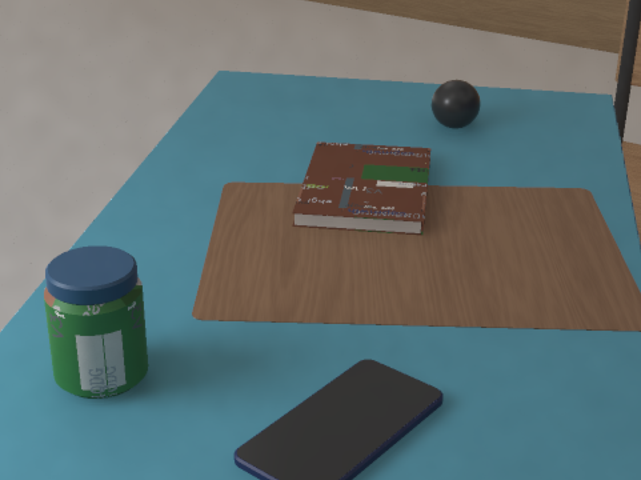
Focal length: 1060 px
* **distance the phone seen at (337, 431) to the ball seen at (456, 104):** 58.8 centimeters
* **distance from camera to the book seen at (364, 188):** 106.3 centimeters
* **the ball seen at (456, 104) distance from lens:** 121.8 centimeters
